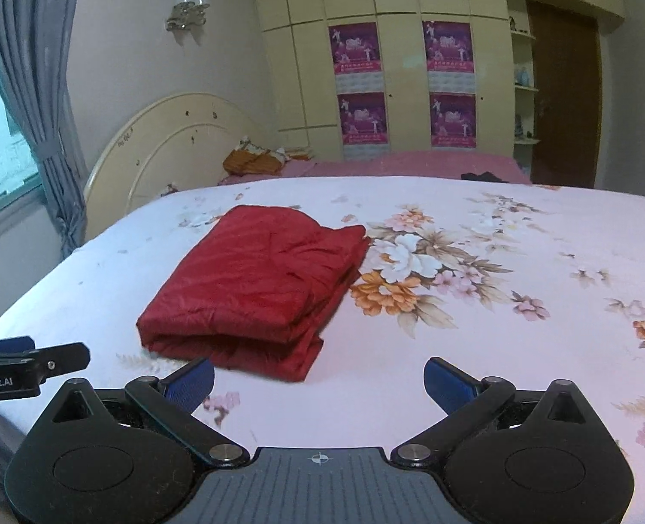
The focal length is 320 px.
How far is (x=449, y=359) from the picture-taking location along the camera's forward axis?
0.293 metres

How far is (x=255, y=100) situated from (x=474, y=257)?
7.731 ft

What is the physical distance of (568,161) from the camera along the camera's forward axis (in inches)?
94.73

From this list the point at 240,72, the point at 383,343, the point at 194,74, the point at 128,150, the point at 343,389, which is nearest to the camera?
the point at 343,389

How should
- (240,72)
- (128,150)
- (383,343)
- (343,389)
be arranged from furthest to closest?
(240,72)
(128,150)
(383,343)
(343,389)

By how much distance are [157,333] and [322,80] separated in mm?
2610

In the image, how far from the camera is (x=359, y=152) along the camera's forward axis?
2.640m

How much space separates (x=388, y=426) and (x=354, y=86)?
8.690ft

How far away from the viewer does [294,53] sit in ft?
7.510

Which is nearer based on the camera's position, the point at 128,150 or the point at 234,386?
the point at 234,386

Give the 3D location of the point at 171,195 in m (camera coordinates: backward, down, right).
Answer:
(-0.960, -0.223, -0.496)

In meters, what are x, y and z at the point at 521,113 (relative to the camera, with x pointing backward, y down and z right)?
(-2.359, -1.425, 1.853)

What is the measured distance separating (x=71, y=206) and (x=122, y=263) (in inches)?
26.68

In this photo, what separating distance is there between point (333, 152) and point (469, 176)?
5.273 feet

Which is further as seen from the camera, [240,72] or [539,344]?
[240,72]

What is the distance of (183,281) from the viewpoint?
0.357 meters

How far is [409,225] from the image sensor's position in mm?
564

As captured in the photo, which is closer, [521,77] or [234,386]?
[234,386]

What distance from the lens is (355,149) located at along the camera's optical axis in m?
2.633

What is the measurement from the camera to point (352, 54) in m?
2.200

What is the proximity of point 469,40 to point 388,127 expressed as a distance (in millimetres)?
1046

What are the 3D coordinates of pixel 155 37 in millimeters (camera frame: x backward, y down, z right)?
(-1250, -1240, -900)

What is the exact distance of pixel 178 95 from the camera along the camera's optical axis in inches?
57.93
